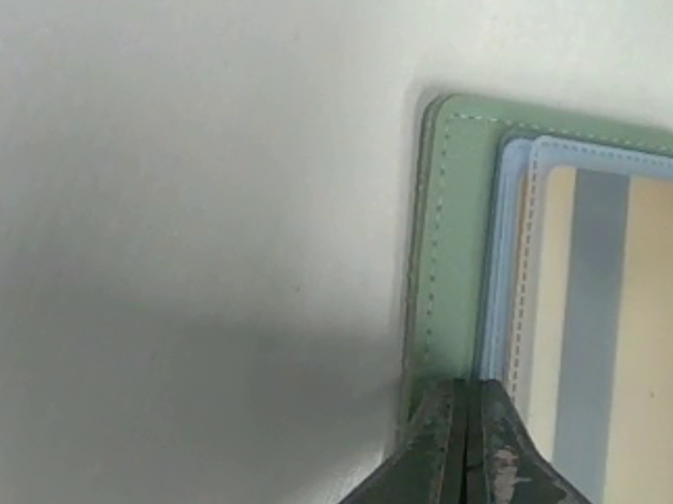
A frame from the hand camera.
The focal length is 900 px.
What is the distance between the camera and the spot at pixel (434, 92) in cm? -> 14.9 cm.
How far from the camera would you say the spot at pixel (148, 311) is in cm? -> 13.1 cm.
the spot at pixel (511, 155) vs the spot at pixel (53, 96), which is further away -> The spot at pixel (511, 155).
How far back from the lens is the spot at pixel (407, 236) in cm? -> 14.7 cm.
